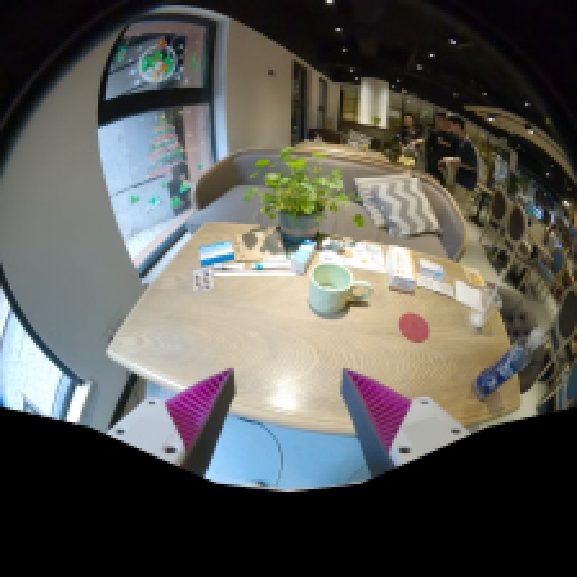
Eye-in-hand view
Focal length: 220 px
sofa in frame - yes
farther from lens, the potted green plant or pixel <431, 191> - pixel <431, 191>
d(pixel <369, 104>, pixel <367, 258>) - 5.166m
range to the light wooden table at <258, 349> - 0.457m
